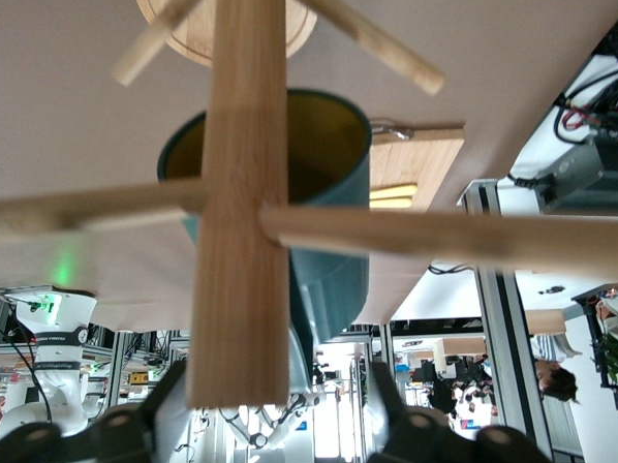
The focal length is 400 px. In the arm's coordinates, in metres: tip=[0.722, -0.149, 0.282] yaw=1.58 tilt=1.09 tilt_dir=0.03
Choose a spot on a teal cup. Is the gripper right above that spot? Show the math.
Teal cup: at (328, 127)
Where the gripper would land: above the image
Error right in the image ≈ 0.024 m
Error up in the image ≈ 0.048 m (measured parallel to the ground, though from here the point appears below the landing spot)
Image right, in the arm's axes = (cos(yaw), sin(yaw)) = (cos(1.58), sin(1.58)) = (-0.009, 1.000)
Image up, in the arm's axes = (-sin(yaw), cos(yaw)) = (-1.000, -0.009)
Move = error right · image right + error up · image up = 0.024 · (-0.009, 1.000) + 0.048 · (-1.000, -0.009) = (-0.048, 0.024) m
New position = tip + move = (0.722, -0.149) + (-0.048, 0.024) = (0.674, -0.125) m
Length of the move = √((-0.048)² + 0.024²) = 0.054 m
Lined up (within 0.02 m)? 0.054 ≥ 0.02, so no
